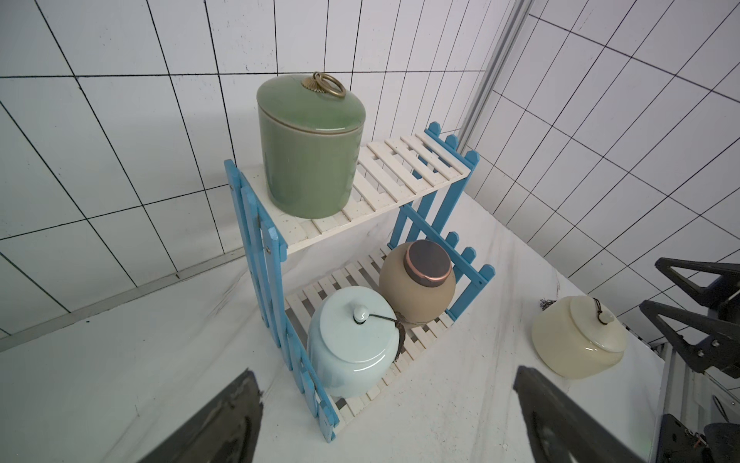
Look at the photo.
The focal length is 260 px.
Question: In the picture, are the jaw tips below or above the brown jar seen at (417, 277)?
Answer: Below.

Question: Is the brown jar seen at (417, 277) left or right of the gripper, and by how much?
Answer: Right by 5.0 centimeters.

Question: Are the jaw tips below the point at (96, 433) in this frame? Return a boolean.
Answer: False.

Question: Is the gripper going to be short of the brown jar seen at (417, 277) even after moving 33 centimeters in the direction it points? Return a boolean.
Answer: False

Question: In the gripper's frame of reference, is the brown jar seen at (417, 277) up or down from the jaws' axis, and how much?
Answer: Down by 13.1 centimeters.

